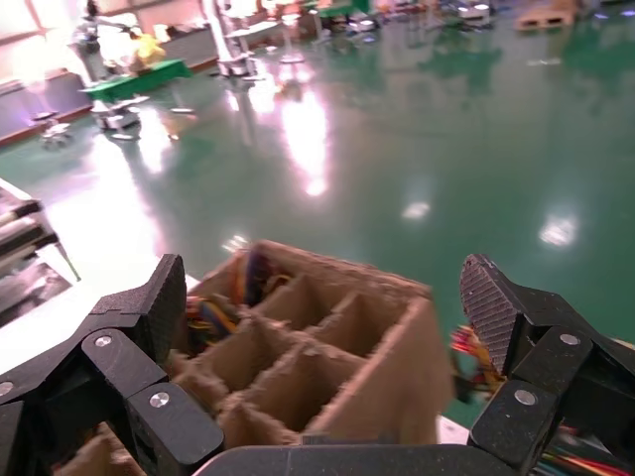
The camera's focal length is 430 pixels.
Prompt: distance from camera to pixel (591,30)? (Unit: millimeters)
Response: ~5044 mm

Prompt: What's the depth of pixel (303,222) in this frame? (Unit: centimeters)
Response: ~263.2 cm

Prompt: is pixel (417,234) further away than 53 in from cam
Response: Yes

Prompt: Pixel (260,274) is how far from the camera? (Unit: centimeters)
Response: ~54.8 cm

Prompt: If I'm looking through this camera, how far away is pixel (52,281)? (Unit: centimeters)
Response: ~169.0 cm

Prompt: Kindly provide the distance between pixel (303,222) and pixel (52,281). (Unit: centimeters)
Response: ~139.1 cm

